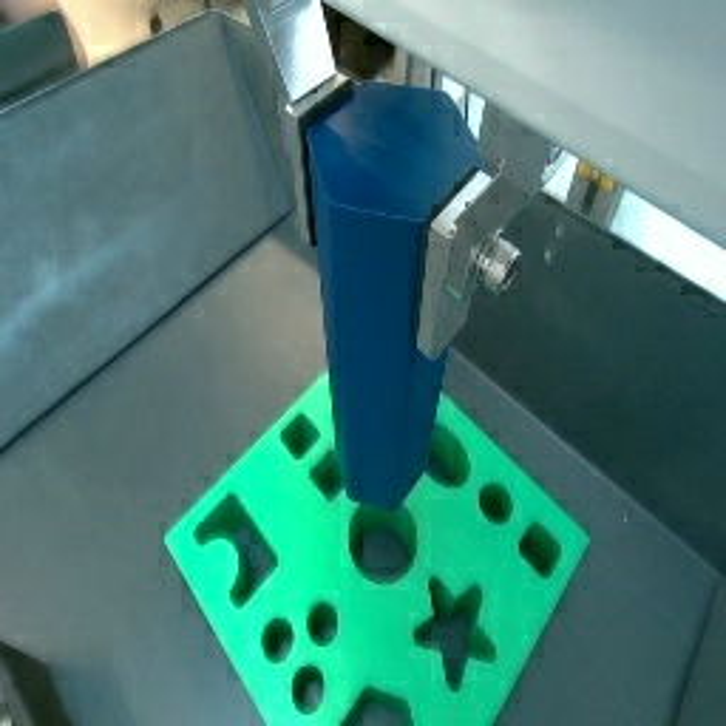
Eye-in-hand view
What depth would a depth sensor at the camera report for the column near (x=387, y=370)? Answer in mm. Number only.

152

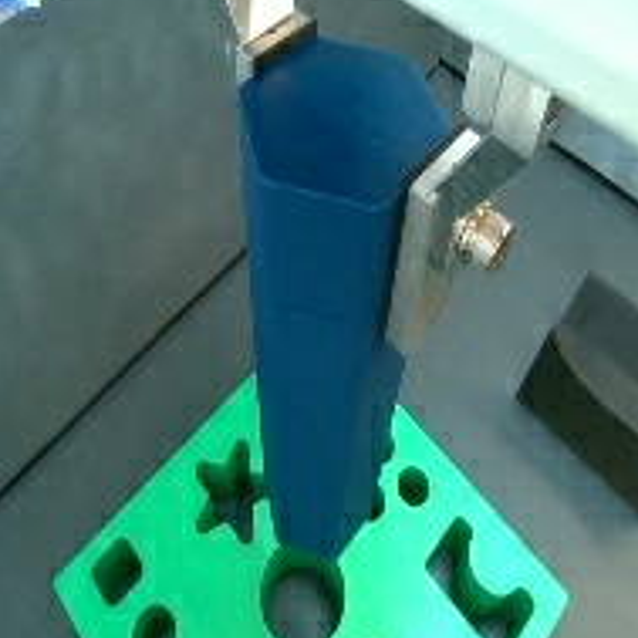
What depth would a depth sensor at the camera report for the green board near (x=207, y=612)? Answer in mm. Number only.

308

